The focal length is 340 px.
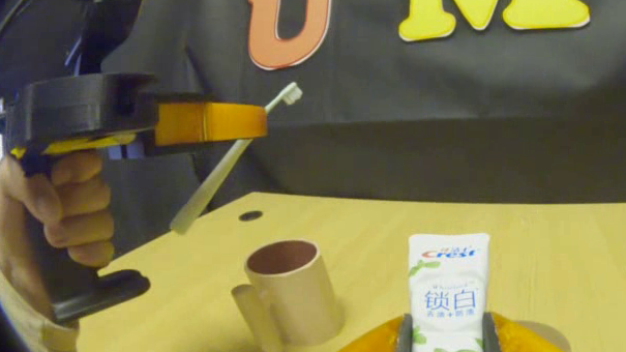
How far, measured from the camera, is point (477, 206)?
543 mm

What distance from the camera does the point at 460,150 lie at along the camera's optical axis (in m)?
0.542

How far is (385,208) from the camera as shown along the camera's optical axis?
2.050 ft

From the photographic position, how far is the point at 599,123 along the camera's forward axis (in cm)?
37.2

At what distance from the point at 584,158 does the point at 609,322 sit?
34.5 centimetres

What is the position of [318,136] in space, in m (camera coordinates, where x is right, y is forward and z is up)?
(0.009, 0.722, 0.096)

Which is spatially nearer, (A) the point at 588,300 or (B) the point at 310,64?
(A) the point at 588,300

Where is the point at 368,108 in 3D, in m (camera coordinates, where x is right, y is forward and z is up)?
(0.106, 0.639, 0.151)

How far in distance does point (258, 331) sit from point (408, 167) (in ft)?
1.501

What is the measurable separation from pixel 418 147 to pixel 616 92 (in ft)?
1.226

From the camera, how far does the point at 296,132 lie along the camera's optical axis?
756mm

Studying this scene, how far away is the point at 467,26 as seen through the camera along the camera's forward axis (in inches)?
19.34

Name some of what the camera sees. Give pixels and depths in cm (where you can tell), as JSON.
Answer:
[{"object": "pale round disc", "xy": [550, 335]}, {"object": "white toothpaste tube", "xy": [449, 276], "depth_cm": 13.0}, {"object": "toothbrush", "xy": [230, 157]}, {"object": "tan cup", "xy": [292, 292], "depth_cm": 28.1}]

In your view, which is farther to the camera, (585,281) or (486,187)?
(486,187)

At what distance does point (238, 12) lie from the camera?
879 millimetres

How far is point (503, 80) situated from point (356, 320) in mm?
470

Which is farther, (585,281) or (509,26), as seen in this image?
(509,26)

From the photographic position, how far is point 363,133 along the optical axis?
653 millimetres
